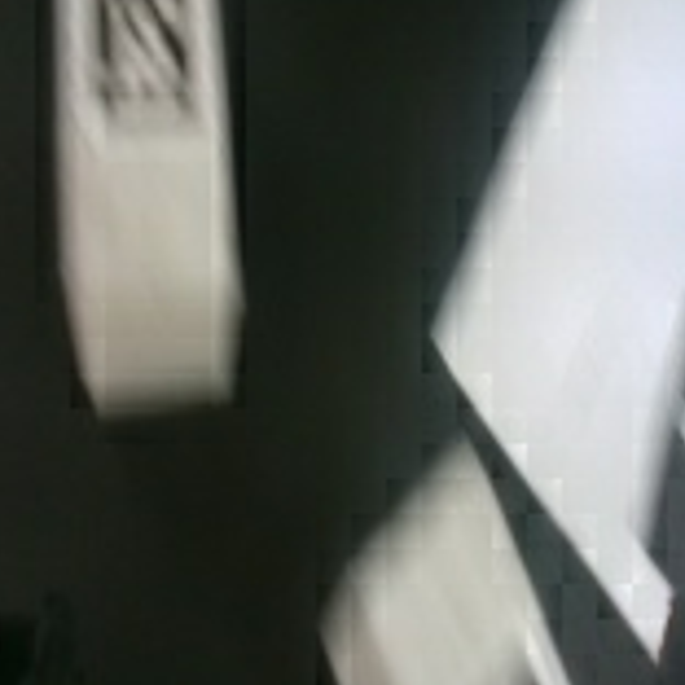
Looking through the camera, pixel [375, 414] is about 0.17 meters away.
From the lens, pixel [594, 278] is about 0.19 meters away.
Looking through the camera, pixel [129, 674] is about 0.14 meters away.
